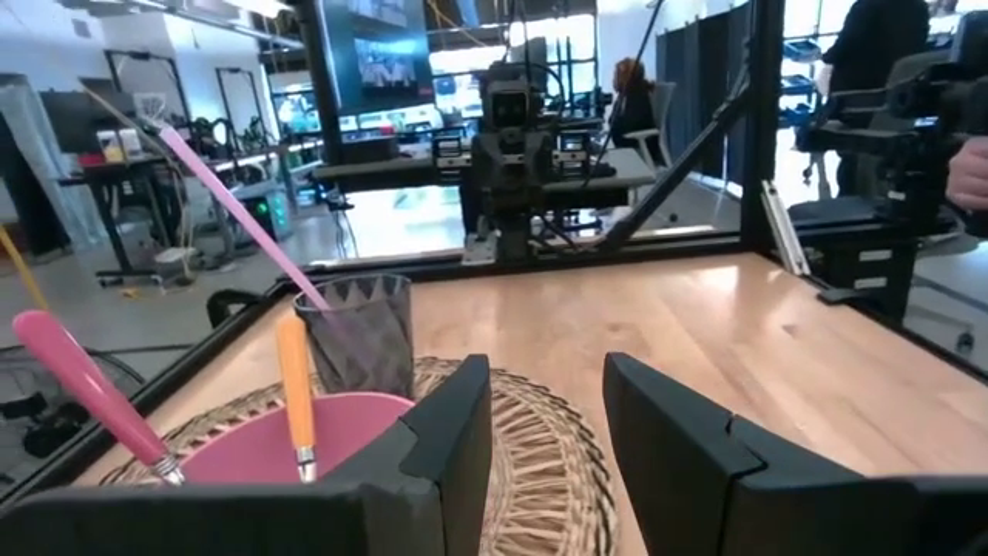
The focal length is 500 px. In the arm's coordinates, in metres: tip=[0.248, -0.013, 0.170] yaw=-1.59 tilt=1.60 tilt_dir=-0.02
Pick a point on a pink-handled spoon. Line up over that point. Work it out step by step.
Pink-handled spoon: at (93, 385)
Spot straight below the gripper: below the image
Offset right in the image ≈ -0.220 m
Offset up in the image ≈ 0.120 m
Image right, in the arm's axes = (cos(yaw), sin(yaw)) = (cos(-1.59), sin(-1.59)) = (-0.019, -1.000)
Image up, in the arm's axes = (-sin(yaw), cos(yaw)) = (1.000, -0.019)
Move = offset right × image right + offset up × image up = -0.220 × (-0.019, -1.000) + 0.120 × (1.000, -0.019) = (0.124, 0.218) m
New position = tip + move = (0.248, -0.013) + (0.124, 0.218) = (0.372, 0.205) m
Length of the move = √(0.124² + 0.218²) = 0.251 m
Lined up before the move (within 0.02 m)? 0.251 ≥ 0.02, so no
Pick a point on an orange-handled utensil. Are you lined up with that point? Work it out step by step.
Orange-handled utensil: at (297, 385)
Spot straight below the gripper: below the image
Offset right in the image ≈ -0.147 m
Offset up in the image ≈ 0.179 m
Image right, in the arm's axes = (cos(yaw), sin(yaw)) = (cos(-1.59), sin(-1.59)) = (-0.019, -1.000)
Image up, in the arm's axes = (-sin(yaw), cos(yaw)) = (1.000, -0.019)
Move = offset right × image right + offset up × image up = -0.147 × (-0.019, -1.000) + 0.179 × (1.000, -0.019) = (0.182, 0.144) m
New position = tip + move = (0.248, -0.013) + (0.182, 0.144) = (0.430, 0.131) m
Length of the move = √(0.182² + 0.144²) = 0.232 m
Lined up (within 0.02 m)? 0.232 ≥ 0.02, so no
